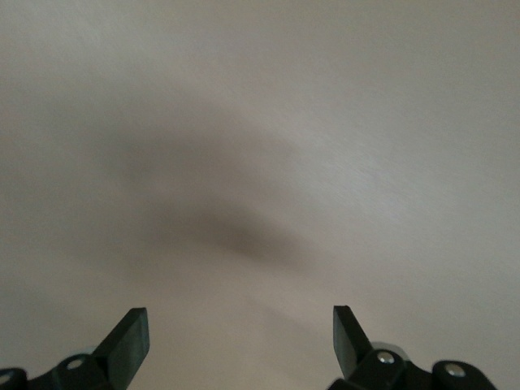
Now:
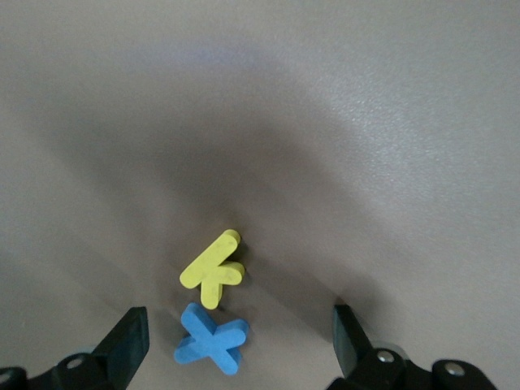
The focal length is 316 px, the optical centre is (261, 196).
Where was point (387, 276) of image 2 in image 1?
out of view
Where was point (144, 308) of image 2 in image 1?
on the gripper
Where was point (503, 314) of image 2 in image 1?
out of view
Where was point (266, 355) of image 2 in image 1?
out of view
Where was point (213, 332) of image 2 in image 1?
out of view
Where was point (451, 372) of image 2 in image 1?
on the gripper
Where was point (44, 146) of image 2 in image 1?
out of view
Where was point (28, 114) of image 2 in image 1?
out of view
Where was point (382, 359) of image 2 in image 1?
on the gripper
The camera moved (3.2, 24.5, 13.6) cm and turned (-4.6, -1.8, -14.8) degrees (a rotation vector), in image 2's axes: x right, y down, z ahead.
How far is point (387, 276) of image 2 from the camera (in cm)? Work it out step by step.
Match in image 1: out of view, so can't triangulate
Estimated depth ≈ 13.6 cm
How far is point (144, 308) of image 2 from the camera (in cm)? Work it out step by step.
Match in image 1: it moves with the camera, so can't triangulate
Estimated depth ≈ 14.5 cm
